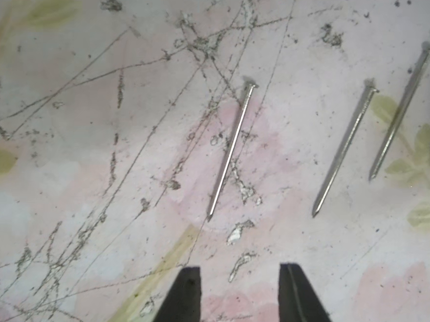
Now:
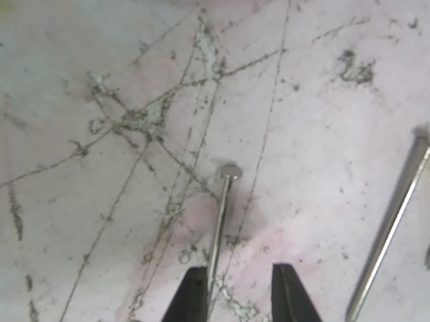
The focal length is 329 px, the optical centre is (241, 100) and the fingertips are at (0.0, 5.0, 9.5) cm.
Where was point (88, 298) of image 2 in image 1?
[149, 158]
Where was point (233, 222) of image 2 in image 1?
[247, 122]
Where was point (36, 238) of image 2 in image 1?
[128, 108]
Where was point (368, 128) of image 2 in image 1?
[336, 74]
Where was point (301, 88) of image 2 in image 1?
[298, 42]
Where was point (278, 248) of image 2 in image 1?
[273, 147]
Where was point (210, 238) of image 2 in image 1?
[231, 130]
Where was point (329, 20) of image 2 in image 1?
[318, 5]
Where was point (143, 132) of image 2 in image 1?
[204, 52]
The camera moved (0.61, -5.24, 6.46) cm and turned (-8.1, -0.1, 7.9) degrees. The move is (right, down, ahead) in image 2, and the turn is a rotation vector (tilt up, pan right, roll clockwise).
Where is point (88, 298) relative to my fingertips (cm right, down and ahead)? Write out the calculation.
In image 1: (149, 158)
Lens distortion: small
With the camera's turn undone = (149, 158) rotated by (8.1, 0.1, -7.9) degrees = (157, 123)
Disparity in y = 123 − 298 = -175 px
Pixels from centre = 123 − 100 = 23 px
Depth = (focal length × move down − pixels from centre × move ahead) ÷ disparity = (329 × (-5.24) − 23 × 6.46) ÷ (-175) = (-1723.96 − 148.58) ÷ (-175) = -1872.54 ÷ (-175) = 10.7 cm
Right of the camera ≈ -5.0 cm
Down from the camera ≈ 6.1 cm
Offset = (right, down, depth) − fingertips = (-5.0, 6.1, 10.7) − (0.0, 5.0, 9.5) = (-5.0, 1.1, 1.2) cm
Between the fingers? no
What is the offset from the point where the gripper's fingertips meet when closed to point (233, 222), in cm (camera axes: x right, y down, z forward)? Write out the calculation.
In image 1: (247, 122)
Lens distortion: small
With the camera's turn undone = (247, 122) rotated by (8.1, 0.1, -7.9) degrees = (247, 74)
Disparity in y = 74 − 222 = -148 px
Pixels from centre = 74 − 100 = -26 px
Depth = (focal length × move down − pixels from centre × move ahead) ÷ disparity = (329 × (-5.24) − (-26) × 6.46) ÷ (-148) = (-1723.96 − (-167.96)) ÷ (-148) = -1556 ÷ (-148) = 10.5 cm
Right of the camera ≈ -0.3 cm
Down from the camera ≈ 3.7 cm
Offset = (right, down, depth) − fingertips = (-0.3, 3.7, 10.5) − (0.0, 5.0, 9.5) = (-0.3, -1.3, 1.0) cm
Between the fingers? maybe
